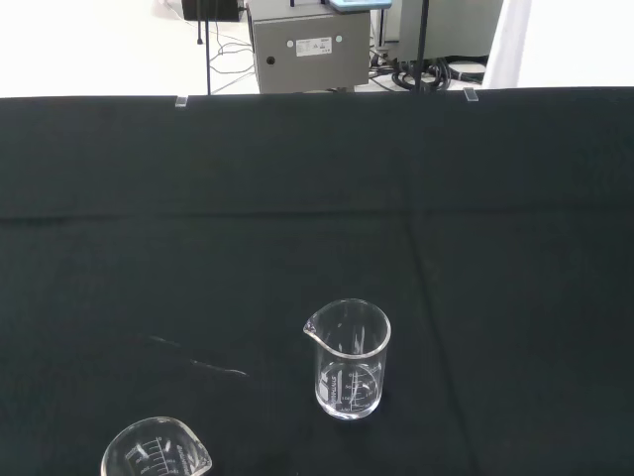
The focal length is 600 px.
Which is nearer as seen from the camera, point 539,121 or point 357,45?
point 539,121

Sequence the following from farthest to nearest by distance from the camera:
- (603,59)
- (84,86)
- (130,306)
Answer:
(84,86) > (603,59) > (130,306)

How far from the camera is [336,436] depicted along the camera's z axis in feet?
1.826

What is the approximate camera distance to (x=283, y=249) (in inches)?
29.59

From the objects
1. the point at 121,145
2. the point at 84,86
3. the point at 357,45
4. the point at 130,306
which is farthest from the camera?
the point at 84,86

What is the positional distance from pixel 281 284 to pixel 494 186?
1.150 ft

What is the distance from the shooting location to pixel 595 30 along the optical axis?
1.578m

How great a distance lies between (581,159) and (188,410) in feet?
2.208

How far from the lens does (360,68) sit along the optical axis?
7.737 feet

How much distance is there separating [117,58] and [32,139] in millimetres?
2080

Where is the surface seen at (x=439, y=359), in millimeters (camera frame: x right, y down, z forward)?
(123, 124, 624)

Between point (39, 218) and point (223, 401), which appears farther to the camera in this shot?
point (39, 218)

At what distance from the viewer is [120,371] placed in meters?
0.612

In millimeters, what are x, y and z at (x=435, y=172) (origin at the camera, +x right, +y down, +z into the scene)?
(168, -98, 882)

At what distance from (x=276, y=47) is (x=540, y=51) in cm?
92.7

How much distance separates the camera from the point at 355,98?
1051 mm

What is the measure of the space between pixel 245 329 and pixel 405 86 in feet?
6.932

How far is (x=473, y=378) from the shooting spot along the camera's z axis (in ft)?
1.991

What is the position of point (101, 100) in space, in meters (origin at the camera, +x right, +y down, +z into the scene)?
(-0.372, -0.236, 1.039)

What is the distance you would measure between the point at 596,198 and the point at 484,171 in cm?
15.3

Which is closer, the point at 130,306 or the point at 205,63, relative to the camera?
the point at 130,306

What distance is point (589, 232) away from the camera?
779 millimetres

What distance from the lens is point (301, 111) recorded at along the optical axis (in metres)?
1.017
